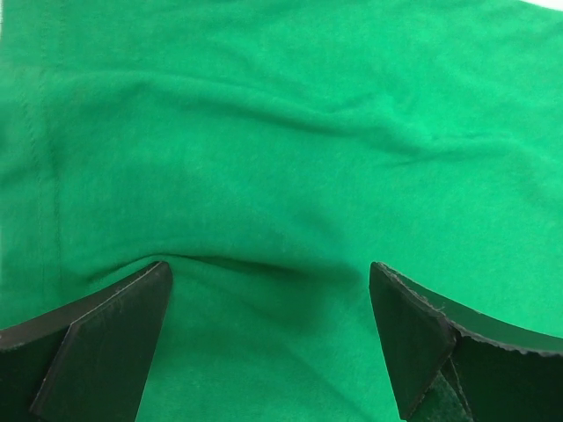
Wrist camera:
Measured from the camera, the spot at pixel (171,83) is 14.7cm away.
The distance from the camera to the spot at pixel (153,241) is 14.4cm.
The camera sees the spot at pixel (357,179) at a depth of 16.9cm.
Between the spot at pixel (450,17) and the spot at pixel (143,116), the one closer to the camera is the spot at pixel (143,116).
